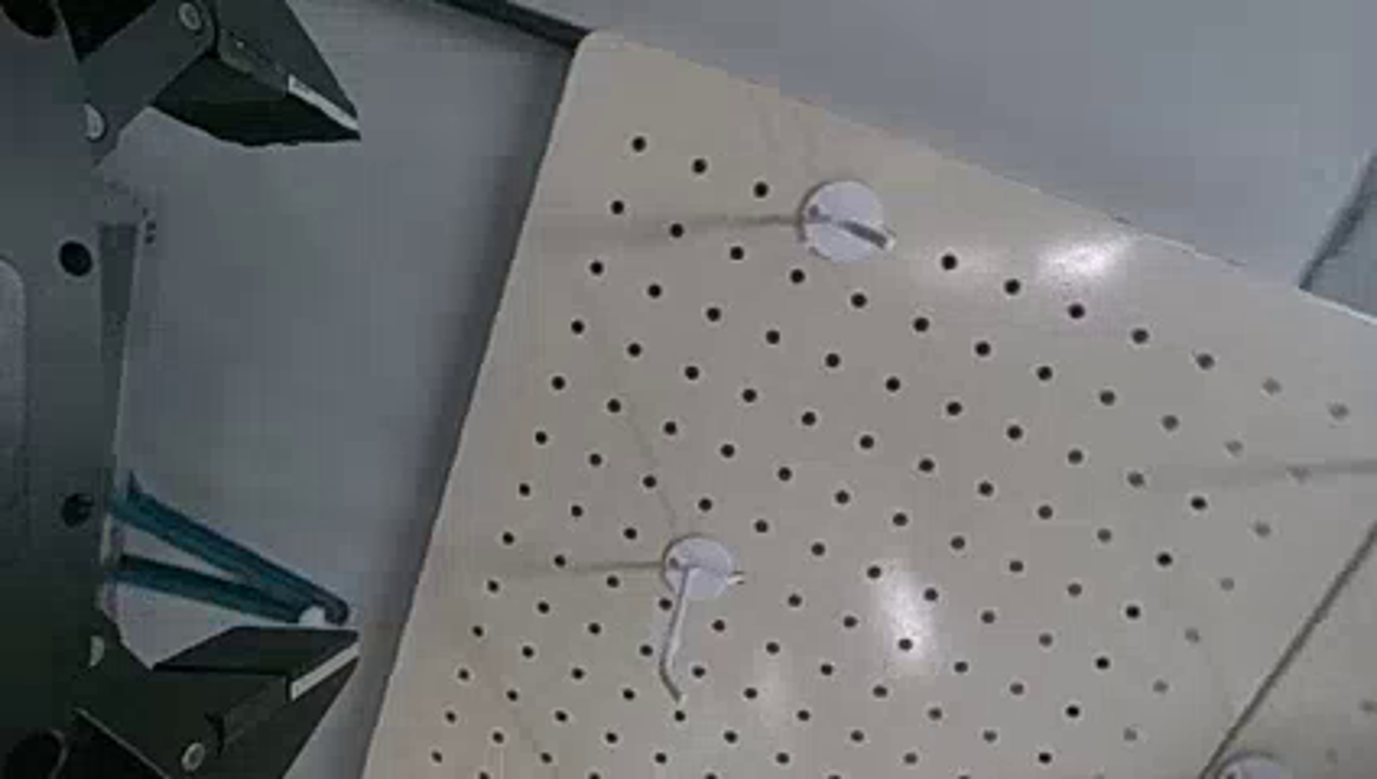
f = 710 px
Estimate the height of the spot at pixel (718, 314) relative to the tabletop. Its height is 2.6 cm.
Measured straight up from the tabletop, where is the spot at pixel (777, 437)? It's 2.8 cm up.
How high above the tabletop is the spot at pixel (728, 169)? It's 2.8 cm up.
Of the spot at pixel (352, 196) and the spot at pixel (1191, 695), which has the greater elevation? It's the spot at pixel (1191, 695).
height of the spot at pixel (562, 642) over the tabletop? Its height is 2.9 cm.
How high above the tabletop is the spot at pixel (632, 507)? Its height is 2.9 cm.
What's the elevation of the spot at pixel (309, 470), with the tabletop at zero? It's 0.0 cm up.
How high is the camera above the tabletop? The camera is at 34.5 cm.
